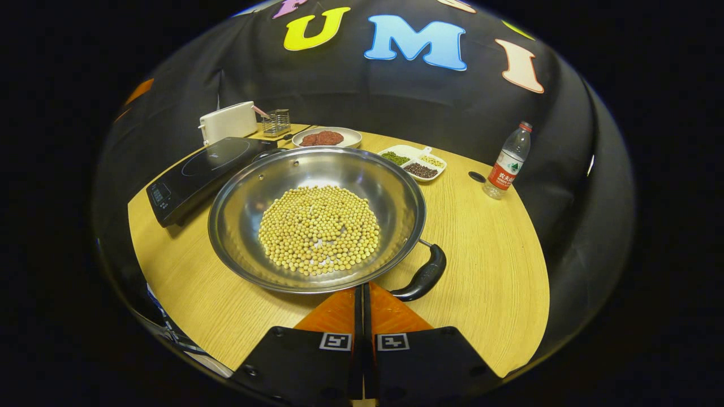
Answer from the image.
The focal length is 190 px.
[request] Give a pixel on a wide steel pot, and its distance along the optical axis in centimeters.
[reply] (317, 217), 24.8 centimeters
[request] Find a white toaster and give the pixel.
[reply] (228, 121)
[request] Where in the image can you see the wooden table?
[reply] (486, 260)
[request] Check which of the spot at pixel (332, 329) and the divided white dish is farther from the camera.
[reply] divided white dish
